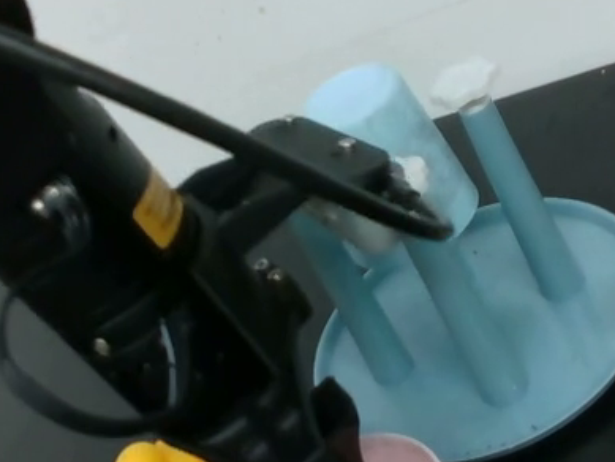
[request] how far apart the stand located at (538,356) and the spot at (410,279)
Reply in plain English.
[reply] Just about 0.096m.
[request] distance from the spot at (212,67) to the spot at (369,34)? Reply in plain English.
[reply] I'd say 0.113m.
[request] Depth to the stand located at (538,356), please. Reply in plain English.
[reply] 0.414m.
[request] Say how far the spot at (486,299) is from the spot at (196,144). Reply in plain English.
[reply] Around 0.309m.
